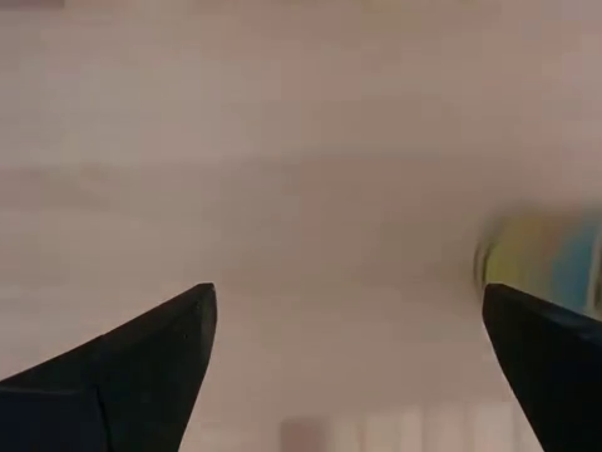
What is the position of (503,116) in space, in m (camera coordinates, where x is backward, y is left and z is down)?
(-0.190, -0.097, -0.052)

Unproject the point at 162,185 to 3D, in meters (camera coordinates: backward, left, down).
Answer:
(-0.190, 0.064, -0.019)

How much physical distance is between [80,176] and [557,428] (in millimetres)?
199

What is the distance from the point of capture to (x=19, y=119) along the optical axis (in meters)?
0.19

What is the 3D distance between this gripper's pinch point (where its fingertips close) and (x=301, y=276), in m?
0.08

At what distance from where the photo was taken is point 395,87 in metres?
0.19

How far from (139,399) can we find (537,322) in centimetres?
7.8

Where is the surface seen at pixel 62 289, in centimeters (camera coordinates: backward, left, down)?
(-19.1, 11.0, 2.9)

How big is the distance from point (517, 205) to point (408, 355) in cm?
8.9

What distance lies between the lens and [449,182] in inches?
7.52

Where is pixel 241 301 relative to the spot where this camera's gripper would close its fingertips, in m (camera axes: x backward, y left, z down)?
(-0.083, 0.042, 0.016)

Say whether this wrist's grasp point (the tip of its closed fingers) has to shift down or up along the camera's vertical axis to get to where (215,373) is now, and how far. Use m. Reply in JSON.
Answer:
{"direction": "down", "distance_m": 0.050}

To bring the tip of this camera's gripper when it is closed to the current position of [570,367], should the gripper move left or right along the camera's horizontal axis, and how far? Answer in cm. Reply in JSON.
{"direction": "right", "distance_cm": 3.6}

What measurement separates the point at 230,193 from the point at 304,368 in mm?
89

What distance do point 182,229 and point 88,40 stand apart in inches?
3.75

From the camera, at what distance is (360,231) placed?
0.628 feet

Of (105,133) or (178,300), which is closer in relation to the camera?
(178,300)

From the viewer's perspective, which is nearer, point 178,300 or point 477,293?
point 178,300

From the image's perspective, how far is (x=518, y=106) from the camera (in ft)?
0.62

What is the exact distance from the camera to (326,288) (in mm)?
192

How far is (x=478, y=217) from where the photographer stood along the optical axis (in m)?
0.19

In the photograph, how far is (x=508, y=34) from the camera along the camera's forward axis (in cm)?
19.0

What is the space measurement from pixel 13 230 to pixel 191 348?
150mm

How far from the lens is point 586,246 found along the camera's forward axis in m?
0.19

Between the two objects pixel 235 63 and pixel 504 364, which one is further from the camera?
pixel 235 63
